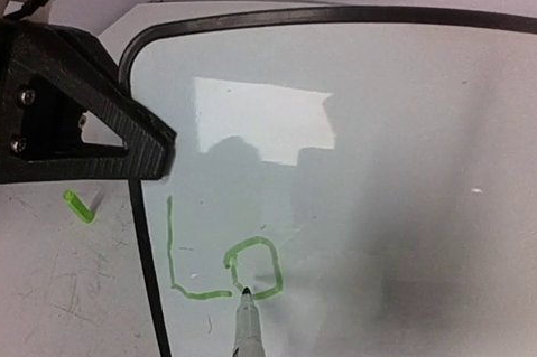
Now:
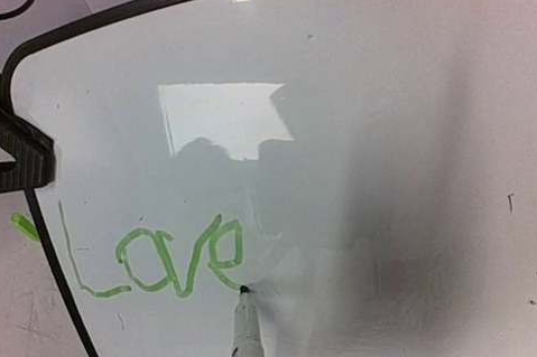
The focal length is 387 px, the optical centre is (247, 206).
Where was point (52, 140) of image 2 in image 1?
[175, 133]
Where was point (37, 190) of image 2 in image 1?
[144, 182]
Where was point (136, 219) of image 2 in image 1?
[255, 228]
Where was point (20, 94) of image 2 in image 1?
[144, 80]
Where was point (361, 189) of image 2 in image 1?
[476, 229]
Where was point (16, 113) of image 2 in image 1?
[134, 98]
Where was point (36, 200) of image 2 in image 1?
[140, 192]
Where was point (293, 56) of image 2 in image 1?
[444, 100]
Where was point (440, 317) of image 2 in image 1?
[510, 348]
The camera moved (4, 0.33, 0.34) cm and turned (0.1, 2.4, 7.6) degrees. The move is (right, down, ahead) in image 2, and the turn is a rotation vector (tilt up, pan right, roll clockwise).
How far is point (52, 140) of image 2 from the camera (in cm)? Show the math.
Match in image 1: (175, 133)
Lens distortion: too large to triangulate
Depth ~ 13.6 cm
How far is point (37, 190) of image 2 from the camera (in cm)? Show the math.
Match in image 1: (144, 182)
Lens distortion: too large to triangulate
Depth ~ 14.6 cm
